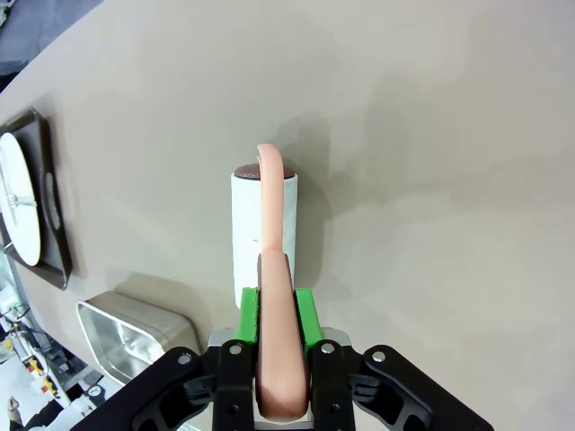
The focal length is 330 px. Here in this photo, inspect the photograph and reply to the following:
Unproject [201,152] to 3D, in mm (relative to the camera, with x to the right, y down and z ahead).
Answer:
(-73, -58, 266)

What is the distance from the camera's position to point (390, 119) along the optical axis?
0.197m

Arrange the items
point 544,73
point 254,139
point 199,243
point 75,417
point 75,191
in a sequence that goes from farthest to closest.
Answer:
1. point 75,417
2. point 75,191
3. point 199,243
4. point 254,139
5. point 544,73

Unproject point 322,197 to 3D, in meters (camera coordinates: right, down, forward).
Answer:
(0.025, -0.017, 0.234)

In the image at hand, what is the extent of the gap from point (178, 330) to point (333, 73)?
0.924 feet

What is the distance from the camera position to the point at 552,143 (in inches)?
6.05

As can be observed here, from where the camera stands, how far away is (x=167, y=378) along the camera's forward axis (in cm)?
9.2

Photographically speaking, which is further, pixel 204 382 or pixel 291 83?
pixel 291 83

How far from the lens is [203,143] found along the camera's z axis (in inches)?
10.36

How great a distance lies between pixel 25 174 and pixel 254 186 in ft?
1.600

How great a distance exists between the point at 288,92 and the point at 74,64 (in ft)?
0.998

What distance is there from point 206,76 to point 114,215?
20.4 cm

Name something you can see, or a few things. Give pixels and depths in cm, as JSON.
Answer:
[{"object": "tabletop", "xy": [431, 134], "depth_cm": 18.9}]

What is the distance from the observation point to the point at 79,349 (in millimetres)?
559

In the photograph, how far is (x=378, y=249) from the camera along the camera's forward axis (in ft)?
0.745

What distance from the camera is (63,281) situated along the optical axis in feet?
1.407

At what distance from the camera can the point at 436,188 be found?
197mm

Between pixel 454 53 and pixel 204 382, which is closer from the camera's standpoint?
pixel 204 382
